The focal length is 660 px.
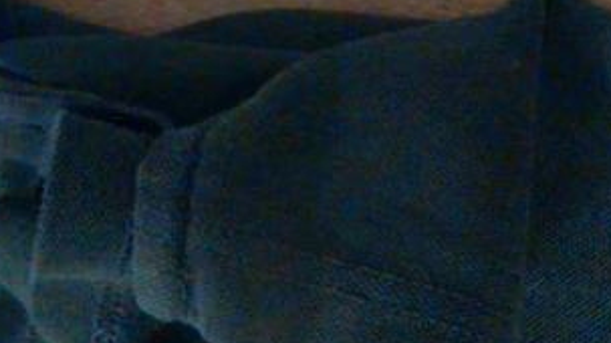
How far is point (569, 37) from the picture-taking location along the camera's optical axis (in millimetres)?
109

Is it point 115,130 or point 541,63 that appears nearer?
point 541,63

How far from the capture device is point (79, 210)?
13.0cm

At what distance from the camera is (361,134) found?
0.113 metres

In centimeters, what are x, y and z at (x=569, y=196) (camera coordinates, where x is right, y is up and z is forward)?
(4.6, -0.4, 10.8)

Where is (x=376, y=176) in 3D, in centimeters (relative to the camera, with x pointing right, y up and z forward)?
(1.2, -0.1, 11.1)

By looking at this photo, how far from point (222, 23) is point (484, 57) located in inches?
2.90

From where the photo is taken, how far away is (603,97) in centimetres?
10.6

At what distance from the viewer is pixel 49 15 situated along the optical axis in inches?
7.27

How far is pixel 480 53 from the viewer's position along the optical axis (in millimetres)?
111

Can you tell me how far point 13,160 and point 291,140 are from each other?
0.208ft

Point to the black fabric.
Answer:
[450,249]

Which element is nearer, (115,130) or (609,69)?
(609,69)

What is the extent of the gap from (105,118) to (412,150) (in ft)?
0.195

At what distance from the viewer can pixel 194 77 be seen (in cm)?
13.6

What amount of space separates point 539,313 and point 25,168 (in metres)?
0.106

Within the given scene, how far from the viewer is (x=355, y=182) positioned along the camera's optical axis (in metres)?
0.111

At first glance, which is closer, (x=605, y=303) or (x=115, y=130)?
(x=605, y=303)
